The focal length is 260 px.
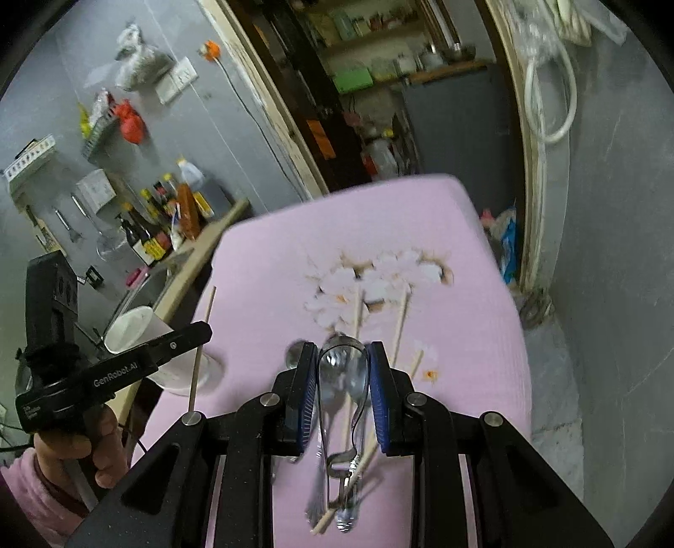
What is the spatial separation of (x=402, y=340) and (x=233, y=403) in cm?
20.9

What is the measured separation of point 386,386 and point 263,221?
0.480 metres

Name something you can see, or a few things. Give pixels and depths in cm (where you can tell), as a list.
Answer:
- cloth (464, 337): 21.5 cm
- holder (131, 329): 29.6 cm
- metal spoon (337, 375)

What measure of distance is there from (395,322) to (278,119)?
0.658m

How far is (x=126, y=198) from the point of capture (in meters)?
0.784

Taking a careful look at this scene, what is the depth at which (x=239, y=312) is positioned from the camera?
1.265 feet

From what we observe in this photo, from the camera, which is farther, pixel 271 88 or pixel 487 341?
pixel 271 88

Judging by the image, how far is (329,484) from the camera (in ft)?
0.540

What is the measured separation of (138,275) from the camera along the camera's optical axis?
2.642ft

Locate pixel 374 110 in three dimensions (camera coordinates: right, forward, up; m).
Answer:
(0.262, 1.593, 1.284)

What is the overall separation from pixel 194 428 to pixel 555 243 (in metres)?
1.075

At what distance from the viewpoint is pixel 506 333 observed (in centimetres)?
20.1

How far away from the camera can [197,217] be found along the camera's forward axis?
762 millimetres

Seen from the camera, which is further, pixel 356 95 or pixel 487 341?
pixel 356 95

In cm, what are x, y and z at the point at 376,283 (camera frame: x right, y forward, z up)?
(4.6, 31.3, 0.1)

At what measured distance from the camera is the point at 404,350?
0.232 meters

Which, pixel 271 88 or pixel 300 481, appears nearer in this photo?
pixel 300 481

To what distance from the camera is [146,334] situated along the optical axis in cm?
22.7
